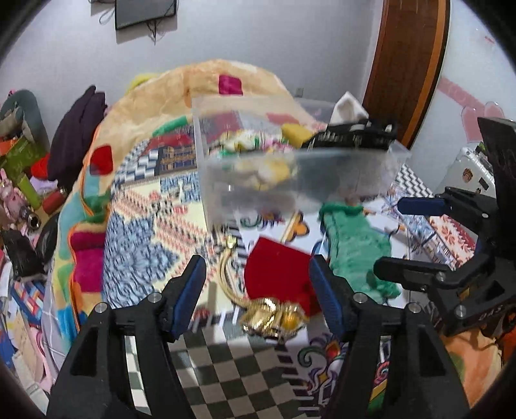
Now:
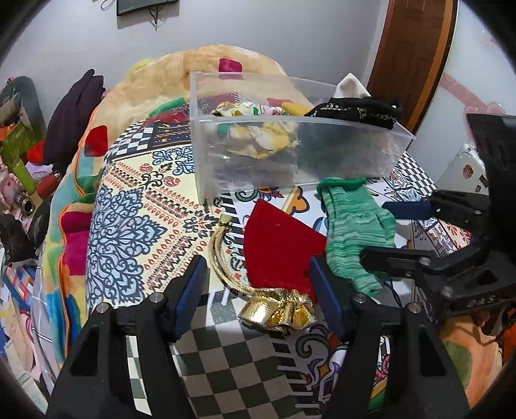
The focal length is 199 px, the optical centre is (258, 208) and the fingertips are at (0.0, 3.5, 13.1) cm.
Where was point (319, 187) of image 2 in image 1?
[321, 212]
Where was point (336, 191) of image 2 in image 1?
[337, 215]
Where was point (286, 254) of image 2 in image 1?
[288, 279]
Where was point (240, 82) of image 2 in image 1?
[240, 99]
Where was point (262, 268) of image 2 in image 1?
[265, 289]
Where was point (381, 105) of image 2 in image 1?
[376, 131]
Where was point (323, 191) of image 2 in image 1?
[325, 215]
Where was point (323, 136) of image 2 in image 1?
[321, 164]
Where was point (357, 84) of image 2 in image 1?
[354, 104]
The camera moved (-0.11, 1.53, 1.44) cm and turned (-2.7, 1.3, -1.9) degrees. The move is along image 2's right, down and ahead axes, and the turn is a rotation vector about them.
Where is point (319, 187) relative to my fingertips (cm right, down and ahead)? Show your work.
In image 1: (321, 212)
Lens distortion: small
Without the rotation = (321, 212) rotated by (2.7, -1.3, 1.9) degrees = (316, 205)
Parallax in y = 205 - 187 = 18 px
Pixels from centre = 205 - 208 = -3 px
Depth = (focal length * move down - pixels from centre * move ahead) / parallax = (199 * 1.53 - (-3) * 1.44) / 18 = (304.47 - (-4.32)) / 18 = 308.79 / 18 = 17.2 cm
Right of the camera ≈ 5.5 cm
Down from the camera ≈ -1.9 cm
Offset = (right, down, depth) - fingertips = (5.5, -1.9, 17.2) - (0.0, 3.5, 13.1) = (5.5, -5.4, 4.1) cm
If I closed now, would that point be between the fingertips? no
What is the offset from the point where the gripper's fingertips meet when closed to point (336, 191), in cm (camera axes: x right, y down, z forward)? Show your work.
In image 1: (337, 215)
Lens distortion: too large to triangulate
Depth by eye ≈ 16.5 cm
Right of the camera ≈ 6.8 cm
Down from the camera ≈ -1.5 cm
Offset = (right, down, depth) - fingertips = (6.8, -1.5, 16.5) - (0.0, 3.5, 13.1) = (6.8, -5.0, 3.4) cm
If I closed now, would that point be between the fingertips? no
